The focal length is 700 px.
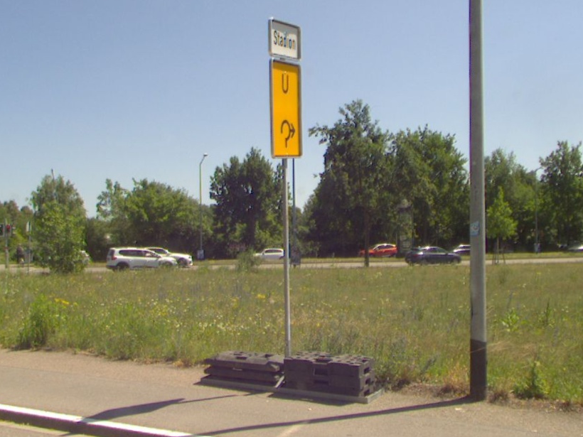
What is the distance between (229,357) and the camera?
23.6 feet

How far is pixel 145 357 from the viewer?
336 inches

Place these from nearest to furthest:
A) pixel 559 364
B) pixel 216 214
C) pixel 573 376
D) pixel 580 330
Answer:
pixel 573 376
pixel 559 364
pixel 580 330
pixel 216 214

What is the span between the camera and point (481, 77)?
6.57 metres

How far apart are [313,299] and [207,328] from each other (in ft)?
27.3

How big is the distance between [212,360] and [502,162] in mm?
77485

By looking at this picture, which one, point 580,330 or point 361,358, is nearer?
point 361,358

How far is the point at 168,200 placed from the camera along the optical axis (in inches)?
2711

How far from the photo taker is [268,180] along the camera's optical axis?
7060 centimetres

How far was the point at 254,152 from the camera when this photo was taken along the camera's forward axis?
230ft

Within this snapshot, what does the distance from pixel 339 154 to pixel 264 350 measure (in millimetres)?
39476

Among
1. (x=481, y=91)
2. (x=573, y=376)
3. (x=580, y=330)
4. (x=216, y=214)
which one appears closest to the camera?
(x=481, y=91)

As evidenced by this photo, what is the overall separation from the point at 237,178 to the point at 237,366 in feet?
206

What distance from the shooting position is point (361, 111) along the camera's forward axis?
155 ft

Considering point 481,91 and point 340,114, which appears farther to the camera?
point 340,114

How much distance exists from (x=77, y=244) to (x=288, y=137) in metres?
27.3

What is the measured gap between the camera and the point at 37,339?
9627mm

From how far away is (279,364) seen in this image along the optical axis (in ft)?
23.2

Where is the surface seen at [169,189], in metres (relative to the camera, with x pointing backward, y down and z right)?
(-72.06, -2.88, -12.76)

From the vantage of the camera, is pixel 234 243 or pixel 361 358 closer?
pixel 361 358

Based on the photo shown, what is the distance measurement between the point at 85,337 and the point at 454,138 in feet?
237

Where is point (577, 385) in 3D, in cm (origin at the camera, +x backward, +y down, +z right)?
(-681, 154, 272)

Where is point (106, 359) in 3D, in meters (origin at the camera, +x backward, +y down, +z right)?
(-8.65, 1.72, -2.36)
